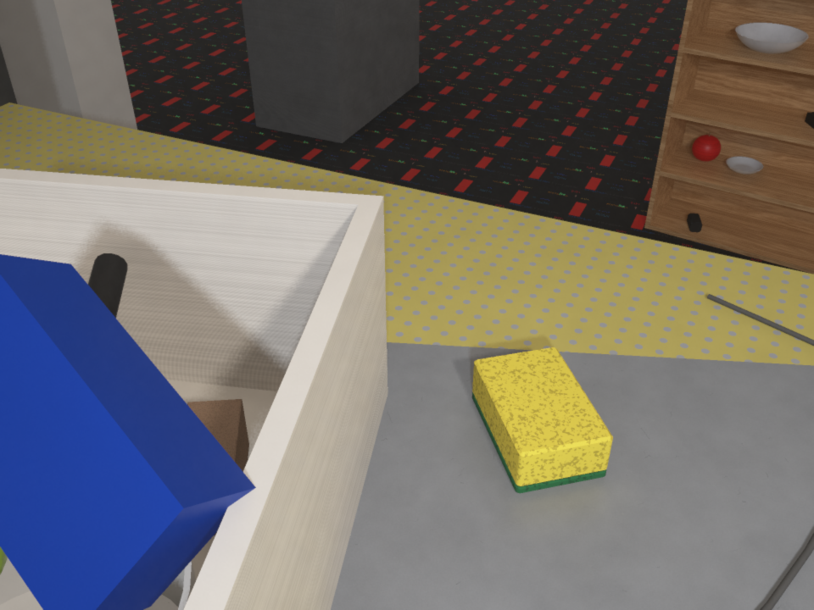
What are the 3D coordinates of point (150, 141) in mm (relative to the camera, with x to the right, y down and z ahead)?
(-317, -202, 1008)

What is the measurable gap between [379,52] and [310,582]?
2.33 m

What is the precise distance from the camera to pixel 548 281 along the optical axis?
75.1 centimetres

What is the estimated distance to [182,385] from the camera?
24.78 inches

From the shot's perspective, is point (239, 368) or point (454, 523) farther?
point (239, 368)

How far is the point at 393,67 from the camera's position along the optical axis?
105.00 inches

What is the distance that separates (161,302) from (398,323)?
0.665 ft

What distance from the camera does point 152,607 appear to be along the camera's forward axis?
18.40 inches

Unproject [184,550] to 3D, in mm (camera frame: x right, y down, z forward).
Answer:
(-87, 96, 318)

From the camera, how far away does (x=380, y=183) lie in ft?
3.00

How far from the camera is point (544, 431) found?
539mm

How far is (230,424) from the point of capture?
0.53 meters

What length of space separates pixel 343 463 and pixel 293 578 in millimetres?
104

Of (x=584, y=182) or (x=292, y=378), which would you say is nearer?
(x=292, y=378)

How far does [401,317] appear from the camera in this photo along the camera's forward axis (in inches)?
27.83

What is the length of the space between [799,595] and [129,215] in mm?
483

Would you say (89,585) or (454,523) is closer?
(89,585)

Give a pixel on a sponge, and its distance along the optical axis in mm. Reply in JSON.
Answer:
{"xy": [540, 420], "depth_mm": 547}
